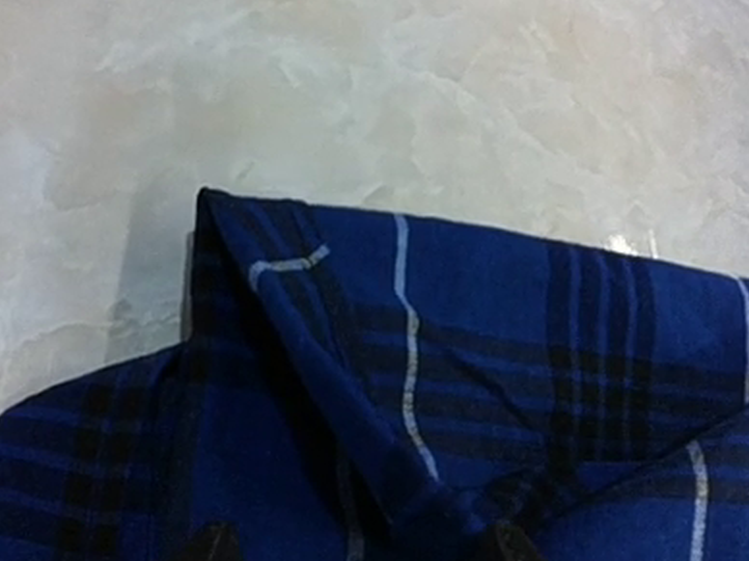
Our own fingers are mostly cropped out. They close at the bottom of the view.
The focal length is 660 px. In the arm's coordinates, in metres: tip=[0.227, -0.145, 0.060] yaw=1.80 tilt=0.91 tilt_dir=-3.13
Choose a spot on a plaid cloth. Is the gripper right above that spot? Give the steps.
Plaid cloth: at (742, 459)
Where the gripper would land: (310, 544)
Gap right in the image ≈ 0.095 m
Gap up in the image ≈ 0.012 m
Image right, in the arm's axes = (cos(yaw), sin(yaw)) = (cos(1.80), sin(1.80)) = (-0.227, 0.974)
Image up, in the arm's axes = (-sin(yaw), cos(yaw)) = (-0.974, -0.227)
Move = gap right × image right + gap up × image up = 0.095 × (-0.227, 0.974) + 0.012 × (-0.974, -0.227) = (-0.033, 0.090) m
Target = tip + move = (0.227, -0.145) + (-0.033, 0.090) = (0.194, -0.055) m
Length of the move = √((-0.033)² + 0.090²) = 0.096 m
Lined up (within 0.02 m)? 0.096 ≥ 0.02, so no
